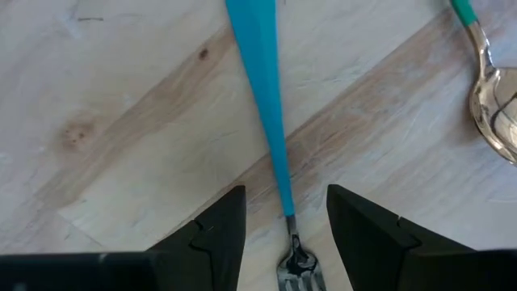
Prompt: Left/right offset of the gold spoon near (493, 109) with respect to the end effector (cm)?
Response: 9.8 right

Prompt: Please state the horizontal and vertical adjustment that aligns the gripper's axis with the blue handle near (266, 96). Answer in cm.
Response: 0.7 left and 3.8 up

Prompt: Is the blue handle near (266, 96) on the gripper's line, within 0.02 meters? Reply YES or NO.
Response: NO

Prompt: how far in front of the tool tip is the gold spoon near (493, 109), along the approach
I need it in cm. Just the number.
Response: 2.3

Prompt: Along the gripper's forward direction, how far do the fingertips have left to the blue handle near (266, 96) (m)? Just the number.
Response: 0.016

